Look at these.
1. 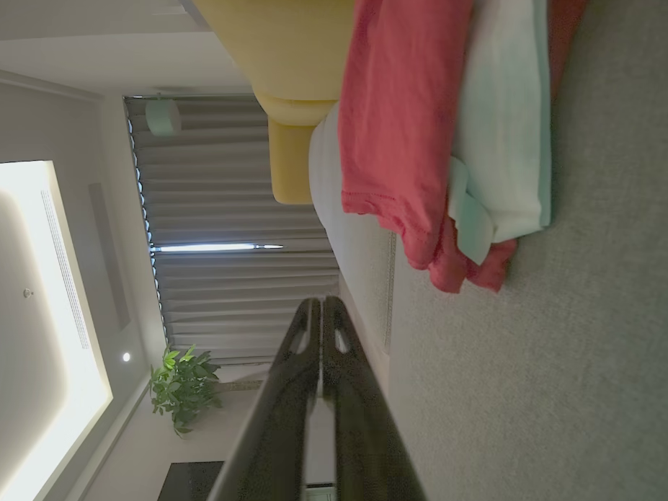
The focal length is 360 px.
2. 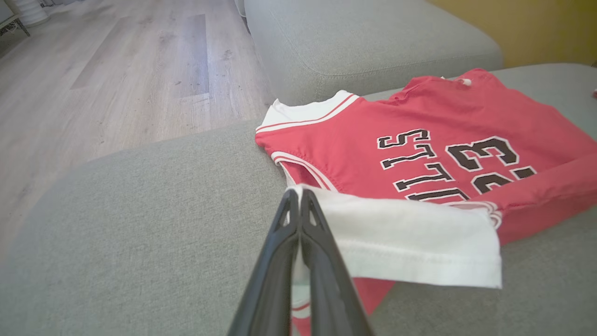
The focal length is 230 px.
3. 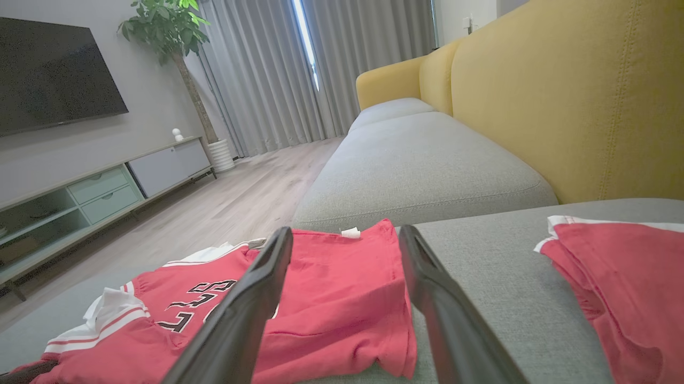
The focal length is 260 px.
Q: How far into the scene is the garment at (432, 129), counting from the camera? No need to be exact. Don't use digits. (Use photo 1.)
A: one hundred sixty-five millimetres
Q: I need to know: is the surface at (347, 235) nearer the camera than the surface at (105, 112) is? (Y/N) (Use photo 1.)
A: Y
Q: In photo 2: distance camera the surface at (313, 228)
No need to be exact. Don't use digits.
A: seventy-nine millimetres
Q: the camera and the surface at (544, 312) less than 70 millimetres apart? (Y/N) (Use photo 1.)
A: N
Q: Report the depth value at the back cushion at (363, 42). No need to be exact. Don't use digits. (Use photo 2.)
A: five hundred eighteen millimetres
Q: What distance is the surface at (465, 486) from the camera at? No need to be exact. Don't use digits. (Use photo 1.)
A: two hundred twenty-three millimetres
